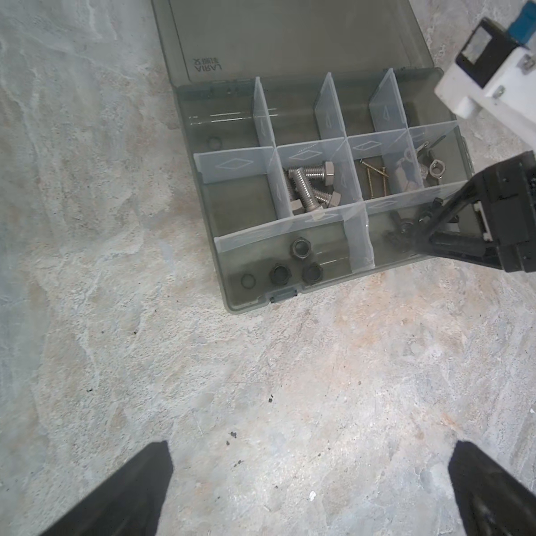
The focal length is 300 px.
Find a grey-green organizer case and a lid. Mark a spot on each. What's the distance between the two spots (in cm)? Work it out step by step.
Grey-green organizer case: at (311, 101), depth ~ 33.8 cm
Lid: at (225, 39), depth ~ 33.4 cm
Gap in the image plane ~ 11.5 cm
Depth gap = 33.8 - 33.4 = 0.4 cm
Total distance = sqrt(gap in the image plane**2 + depth gap**2) = sqrt(11.5**2 + 0.4**2) = 11.5 cm
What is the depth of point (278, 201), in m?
0.312
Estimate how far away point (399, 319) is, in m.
0.358
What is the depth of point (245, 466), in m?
0.298
